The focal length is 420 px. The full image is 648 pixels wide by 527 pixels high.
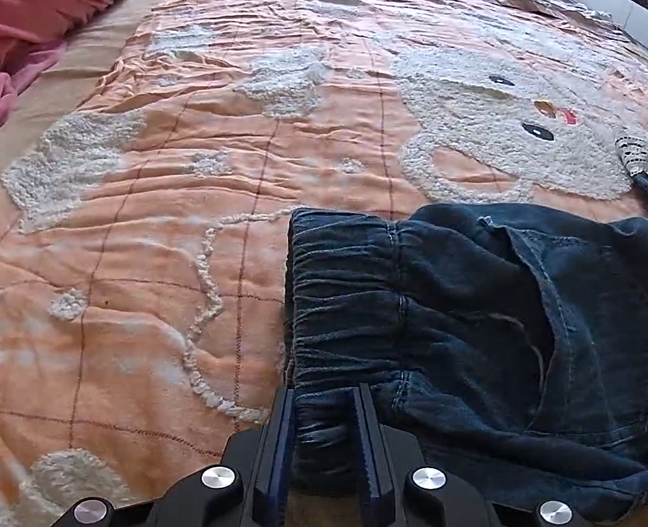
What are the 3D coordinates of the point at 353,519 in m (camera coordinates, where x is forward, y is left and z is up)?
(0.133, -0.011, -0.094)

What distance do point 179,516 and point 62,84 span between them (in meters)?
0.509

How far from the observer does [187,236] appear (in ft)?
0.699

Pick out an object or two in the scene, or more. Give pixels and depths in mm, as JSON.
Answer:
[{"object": "orange bedspread", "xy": [184, 247], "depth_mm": 207}]

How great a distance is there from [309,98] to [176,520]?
32.0 centimetres

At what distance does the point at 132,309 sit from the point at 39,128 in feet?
0.913

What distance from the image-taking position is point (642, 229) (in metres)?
0.171

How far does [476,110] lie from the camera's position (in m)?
0.345

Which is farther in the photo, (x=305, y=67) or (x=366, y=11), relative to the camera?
(x=366, y=11)

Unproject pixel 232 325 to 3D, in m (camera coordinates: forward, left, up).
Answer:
(0.178, 0.040, -0.027)

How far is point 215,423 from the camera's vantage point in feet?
0.490

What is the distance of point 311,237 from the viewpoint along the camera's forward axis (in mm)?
151

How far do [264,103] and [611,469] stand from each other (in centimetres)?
32.4

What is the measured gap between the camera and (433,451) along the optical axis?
0.372 feet

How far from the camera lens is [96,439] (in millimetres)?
140

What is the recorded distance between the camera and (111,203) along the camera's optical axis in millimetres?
230

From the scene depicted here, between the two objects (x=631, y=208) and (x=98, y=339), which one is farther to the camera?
(x=631, y=208)

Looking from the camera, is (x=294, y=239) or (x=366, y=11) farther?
(x=366, y=11)
